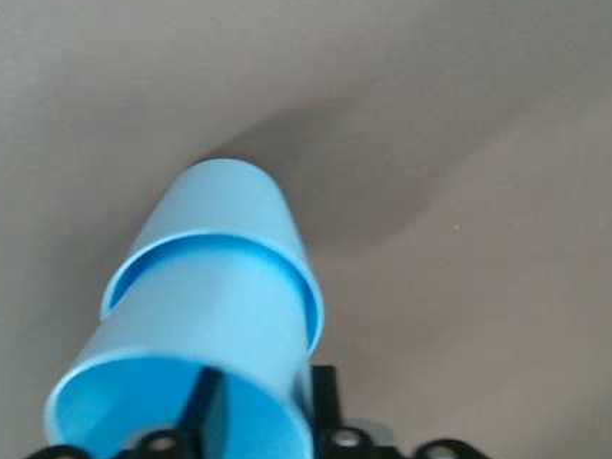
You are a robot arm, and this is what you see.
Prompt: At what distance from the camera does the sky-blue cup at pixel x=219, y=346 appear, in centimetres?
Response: 13.0 cm.

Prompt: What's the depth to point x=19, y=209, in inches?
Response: 9.6 in.

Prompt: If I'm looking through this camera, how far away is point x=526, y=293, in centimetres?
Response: 29.6 cm.

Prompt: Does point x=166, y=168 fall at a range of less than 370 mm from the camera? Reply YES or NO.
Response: YES.

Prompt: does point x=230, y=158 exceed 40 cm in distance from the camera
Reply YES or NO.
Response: NO.

